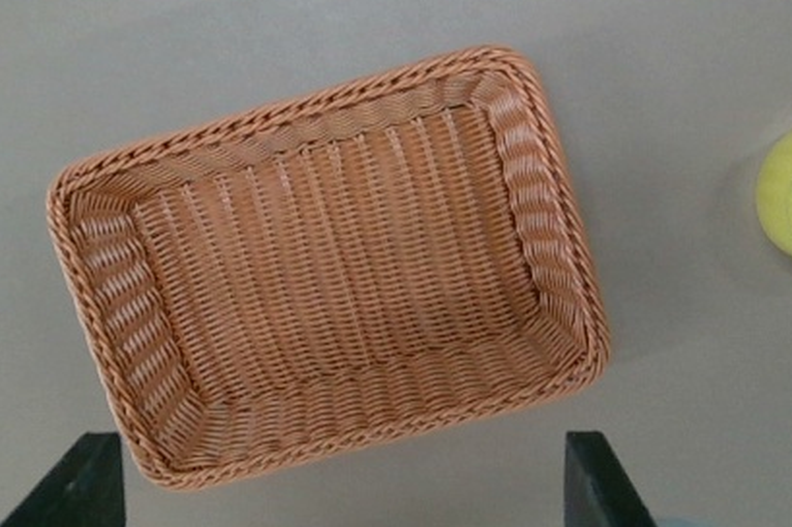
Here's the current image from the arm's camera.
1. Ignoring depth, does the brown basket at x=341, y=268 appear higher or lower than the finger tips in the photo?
higher
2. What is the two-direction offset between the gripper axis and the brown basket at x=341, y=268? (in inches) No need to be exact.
1 in left, then 2 in down
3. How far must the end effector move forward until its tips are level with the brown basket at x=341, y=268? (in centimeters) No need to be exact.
40 cm
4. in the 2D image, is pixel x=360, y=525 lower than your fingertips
yes
